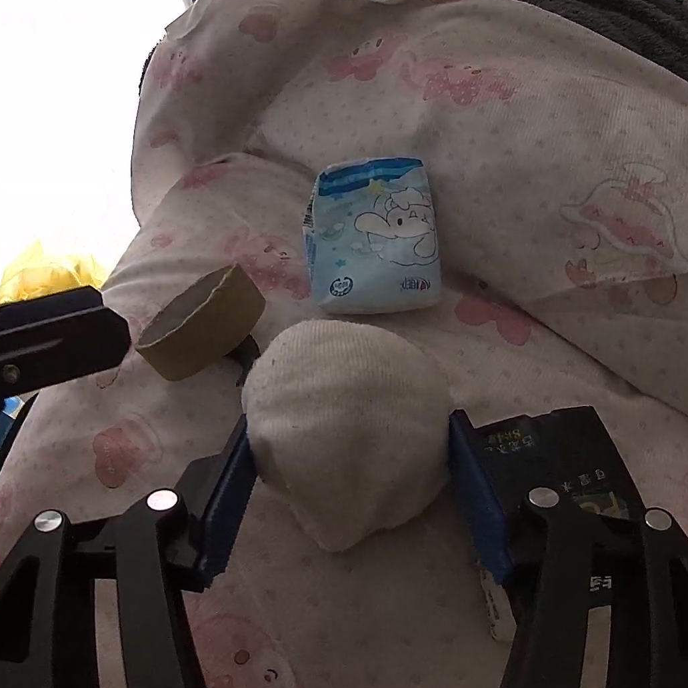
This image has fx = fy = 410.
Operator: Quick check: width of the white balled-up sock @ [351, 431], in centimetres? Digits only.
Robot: 5.9
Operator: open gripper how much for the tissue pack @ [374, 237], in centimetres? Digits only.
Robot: 6.2
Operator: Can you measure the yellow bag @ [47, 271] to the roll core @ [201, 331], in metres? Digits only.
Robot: 0.977
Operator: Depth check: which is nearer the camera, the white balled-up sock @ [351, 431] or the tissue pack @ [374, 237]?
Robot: white balled-up sock
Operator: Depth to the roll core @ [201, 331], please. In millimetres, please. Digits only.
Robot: 149
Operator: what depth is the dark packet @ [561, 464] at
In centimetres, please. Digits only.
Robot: 11.2
